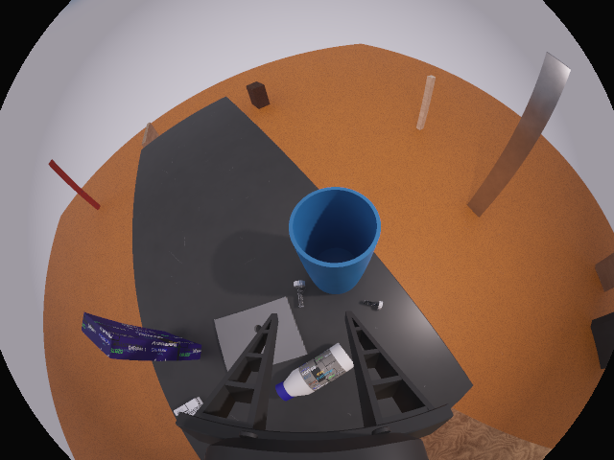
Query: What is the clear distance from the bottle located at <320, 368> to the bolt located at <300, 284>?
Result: Roughly 8 centimeters
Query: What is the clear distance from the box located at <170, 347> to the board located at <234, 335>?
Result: Roughly 4 centimeters
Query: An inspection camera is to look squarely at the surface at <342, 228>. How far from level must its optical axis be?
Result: Roughly 2°
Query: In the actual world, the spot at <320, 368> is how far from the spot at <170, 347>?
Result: Roughly 22 centimeters
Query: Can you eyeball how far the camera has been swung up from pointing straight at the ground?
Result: Roughly 30°
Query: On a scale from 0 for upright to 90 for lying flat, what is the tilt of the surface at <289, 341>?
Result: Roughly 90°
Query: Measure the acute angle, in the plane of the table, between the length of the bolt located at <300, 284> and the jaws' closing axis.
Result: Roughly 86°
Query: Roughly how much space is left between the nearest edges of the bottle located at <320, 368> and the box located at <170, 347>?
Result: Roughly 15 centimeters
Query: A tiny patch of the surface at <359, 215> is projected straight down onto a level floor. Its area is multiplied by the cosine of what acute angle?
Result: Roughly 90°
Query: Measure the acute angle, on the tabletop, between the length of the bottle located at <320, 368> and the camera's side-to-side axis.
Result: Roughly 34°
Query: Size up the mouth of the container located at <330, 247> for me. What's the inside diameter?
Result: Roughly 9 centimeters
